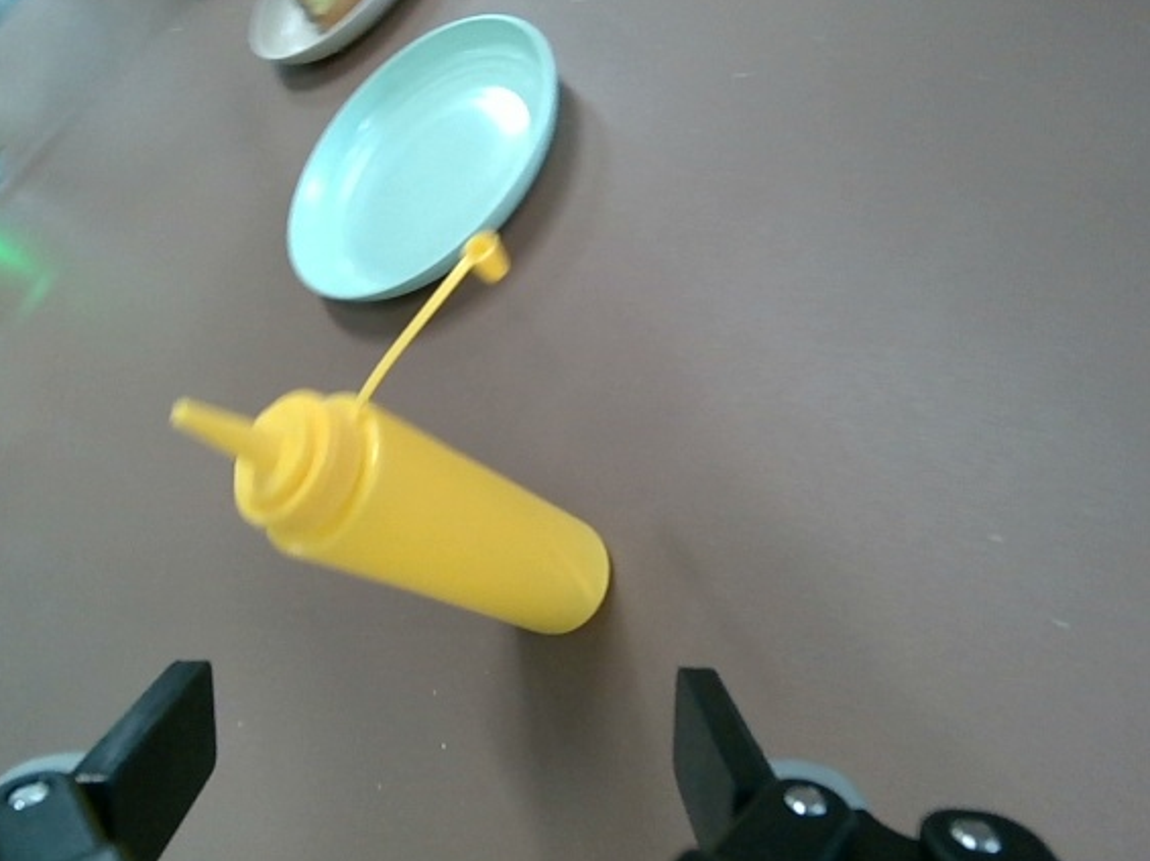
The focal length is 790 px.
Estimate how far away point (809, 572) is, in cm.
26.8
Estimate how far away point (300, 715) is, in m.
0.37
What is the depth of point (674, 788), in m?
0.26
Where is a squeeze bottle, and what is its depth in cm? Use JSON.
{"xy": [351, 487], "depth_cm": 20.4}
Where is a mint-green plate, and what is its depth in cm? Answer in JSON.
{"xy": [432, 151], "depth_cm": 49.2}
